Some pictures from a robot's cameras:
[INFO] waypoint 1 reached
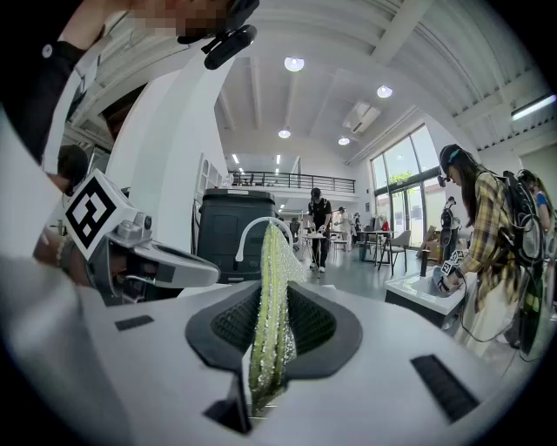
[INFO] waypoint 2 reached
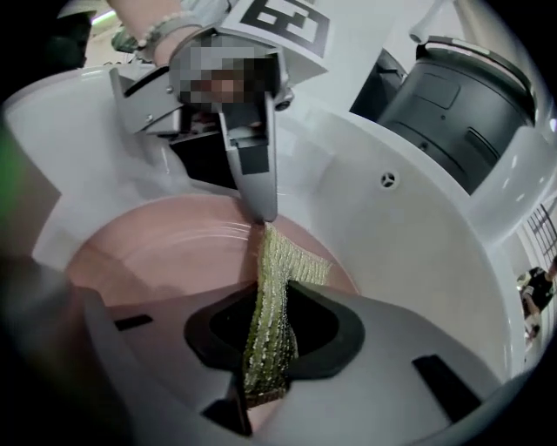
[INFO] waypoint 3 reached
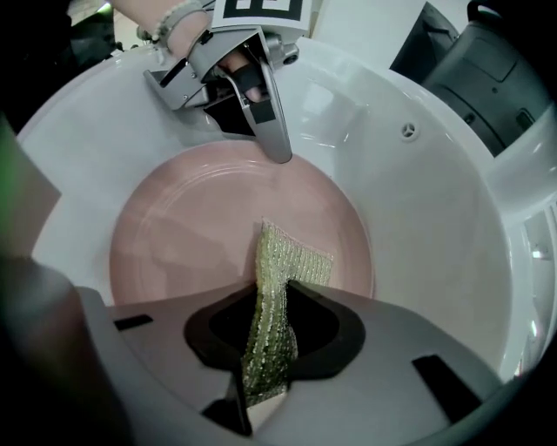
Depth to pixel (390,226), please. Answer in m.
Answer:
Close to 0.10 m.
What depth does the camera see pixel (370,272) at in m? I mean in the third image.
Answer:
Close to 0.11 m.
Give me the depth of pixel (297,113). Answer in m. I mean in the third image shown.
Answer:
Somewhere near 0.17 m.
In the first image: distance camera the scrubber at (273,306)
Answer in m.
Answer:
The camera is 0.08 m from the scrubber at (273,306).
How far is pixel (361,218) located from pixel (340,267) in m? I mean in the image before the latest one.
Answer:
approx 0.06 m
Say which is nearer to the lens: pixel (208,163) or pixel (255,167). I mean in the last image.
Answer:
Pixel (208,163), by the look of it.
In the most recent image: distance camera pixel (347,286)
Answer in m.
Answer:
Looks like 0.12 m.
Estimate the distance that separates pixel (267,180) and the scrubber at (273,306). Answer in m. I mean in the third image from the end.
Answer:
Best guess: 6.59 m.
